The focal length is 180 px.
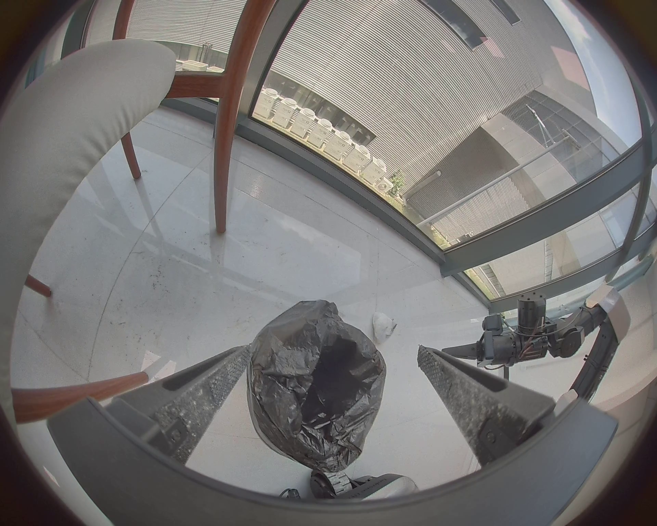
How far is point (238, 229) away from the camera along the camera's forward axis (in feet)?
1.57

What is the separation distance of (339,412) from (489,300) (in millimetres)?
2368

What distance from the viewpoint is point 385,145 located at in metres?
0.63

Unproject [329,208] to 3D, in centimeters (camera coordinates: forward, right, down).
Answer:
(71.1, 0.0, -22.6)

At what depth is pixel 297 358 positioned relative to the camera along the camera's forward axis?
0.22m

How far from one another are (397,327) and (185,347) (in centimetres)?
73.3

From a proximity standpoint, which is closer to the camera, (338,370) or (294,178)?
(338,370)

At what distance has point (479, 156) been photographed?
1.808 ft

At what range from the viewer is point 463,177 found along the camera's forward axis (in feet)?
2.18

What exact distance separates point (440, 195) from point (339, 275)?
2.222ft

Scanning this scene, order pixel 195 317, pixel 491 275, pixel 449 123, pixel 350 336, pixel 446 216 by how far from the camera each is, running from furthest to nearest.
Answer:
pixel 491 275 > pixel 446 216 > pixel 449 123 > pixel 195 317 > pixel 350 336

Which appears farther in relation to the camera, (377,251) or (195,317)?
(377,251)

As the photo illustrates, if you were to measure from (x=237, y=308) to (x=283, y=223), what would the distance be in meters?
0.30

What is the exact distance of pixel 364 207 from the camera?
0.84m

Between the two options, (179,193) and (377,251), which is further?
(377,251)

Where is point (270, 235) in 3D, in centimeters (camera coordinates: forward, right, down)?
(53.0, -18.1, -8.8)

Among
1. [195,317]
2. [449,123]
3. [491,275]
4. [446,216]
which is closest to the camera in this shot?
[195,317]

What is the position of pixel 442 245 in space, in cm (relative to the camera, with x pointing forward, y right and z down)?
(110.4, 78.6, -12.4)

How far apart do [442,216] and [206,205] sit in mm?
1114

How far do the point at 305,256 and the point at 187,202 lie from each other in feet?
1.30

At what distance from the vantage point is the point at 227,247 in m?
0.45

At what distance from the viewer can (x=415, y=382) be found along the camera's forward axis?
0.66 meters

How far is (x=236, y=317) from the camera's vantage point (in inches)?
15.89
